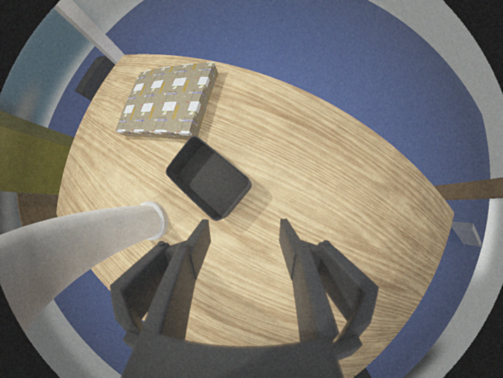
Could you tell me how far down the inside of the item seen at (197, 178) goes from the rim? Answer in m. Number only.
0.055
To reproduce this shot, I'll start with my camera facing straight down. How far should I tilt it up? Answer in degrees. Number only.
5
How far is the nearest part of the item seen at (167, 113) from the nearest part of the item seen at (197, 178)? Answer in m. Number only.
0.016
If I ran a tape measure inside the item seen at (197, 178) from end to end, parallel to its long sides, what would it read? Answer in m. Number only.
0.139
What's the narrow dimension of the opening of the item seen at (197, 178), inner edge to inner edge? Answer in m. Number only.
0.090
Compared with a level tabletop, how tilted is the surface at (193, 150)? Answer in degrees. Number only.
88
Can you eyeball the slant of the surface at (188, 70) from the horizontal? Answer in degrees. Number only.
0
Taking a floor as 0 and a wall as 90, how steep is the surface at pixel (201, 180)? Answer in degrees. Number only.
0
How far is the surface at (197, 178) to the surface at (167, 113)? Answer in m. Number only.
0.164
